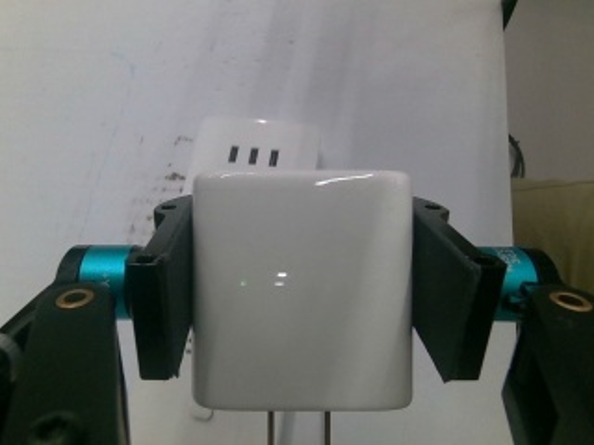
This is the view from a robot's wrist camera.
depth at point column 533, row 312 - 0.074 m
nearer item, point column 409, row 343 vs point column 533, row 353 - Point column 533, row 353
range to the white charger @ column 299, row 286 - 0.092 m
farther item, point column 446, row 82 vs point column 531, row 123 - Point column 531, row 123
